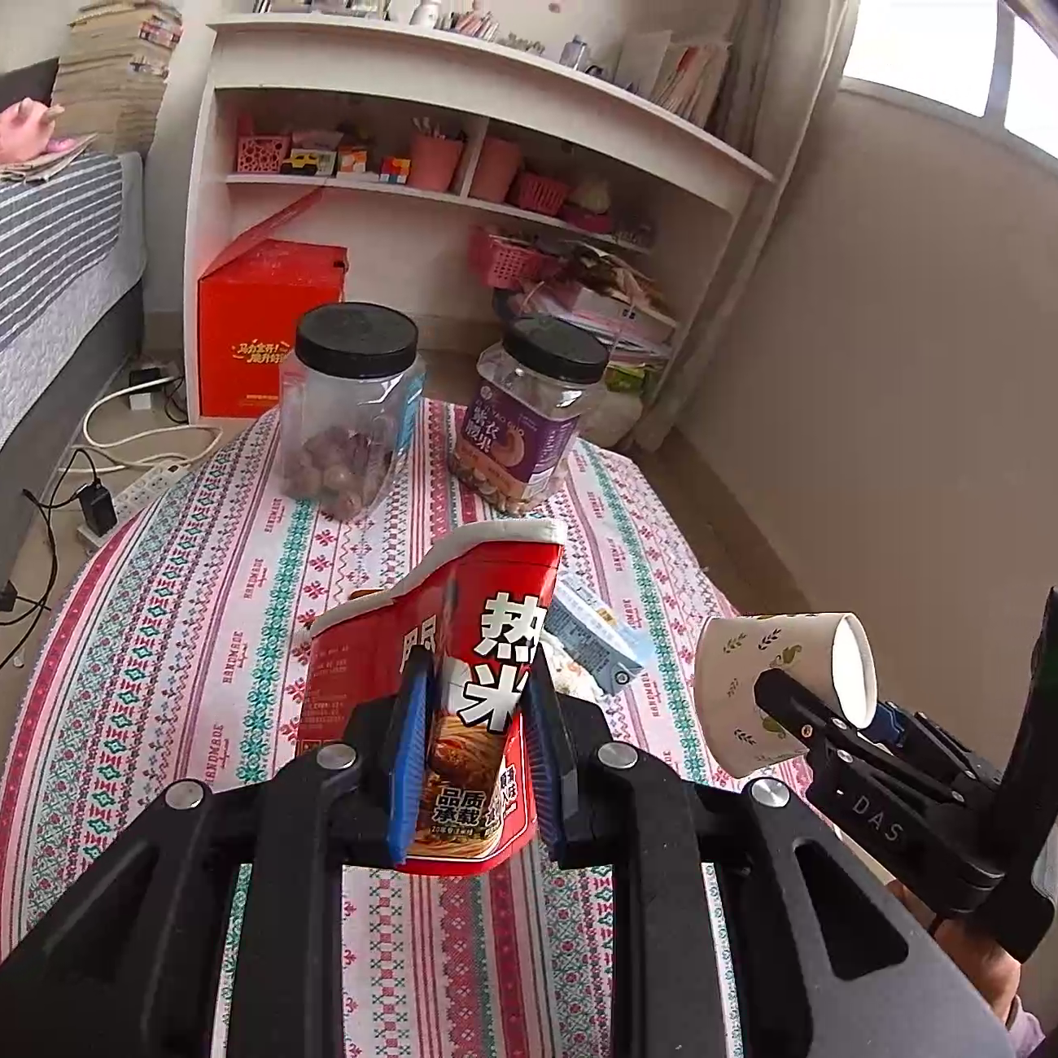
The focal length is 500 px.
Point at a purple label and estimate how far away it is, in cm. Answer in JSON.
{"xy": [502, 427], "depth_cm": 42.8}
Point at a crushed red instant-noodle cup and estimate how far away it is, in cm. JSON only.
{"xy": [475, 601], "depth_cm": 10.5}
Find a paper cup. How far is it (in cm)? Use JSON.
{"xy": [823, 652], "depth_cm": 16.4}
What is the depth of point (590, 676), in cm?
34.2
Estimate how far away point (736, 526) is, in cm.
97.6
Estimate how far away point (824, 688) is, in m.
0.158
